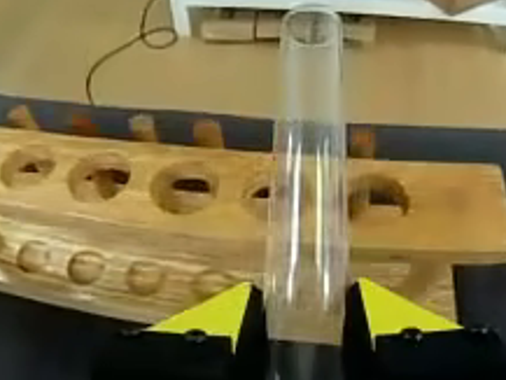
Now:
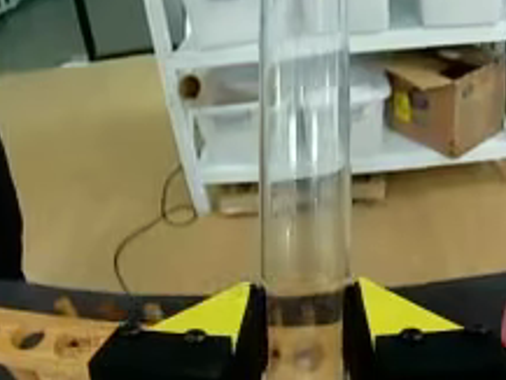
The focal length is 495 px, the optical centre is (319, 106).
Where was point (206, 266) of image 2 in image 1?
[182, 90]
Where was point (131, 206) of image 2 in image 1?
[109, 26]
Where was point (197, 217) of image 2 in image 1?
[176, 40]
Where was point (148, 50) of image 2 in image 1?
out of view
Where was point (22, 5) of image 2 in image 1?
out of view
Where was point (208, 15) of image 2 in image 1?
out of view
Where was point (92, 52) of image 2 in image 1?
out of view
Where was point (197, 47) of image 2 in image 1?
out of view
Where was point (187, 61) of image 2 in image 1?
out of view
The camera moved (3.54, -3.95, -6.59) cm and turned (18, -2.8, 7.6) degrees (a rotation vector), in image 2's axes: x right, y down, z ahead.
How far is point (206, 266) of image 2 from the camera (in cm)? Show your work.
Same point in image 1: (182, 90)
Lens distortion: too large to triangulate
Depth by eye ≈ 145.8 cm
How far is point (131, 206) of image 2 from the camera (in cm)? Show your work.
Same point in image 1: (109, 26)
Lens distortion: too large to triangulate
Depth by eye ≈ 177.8 cm
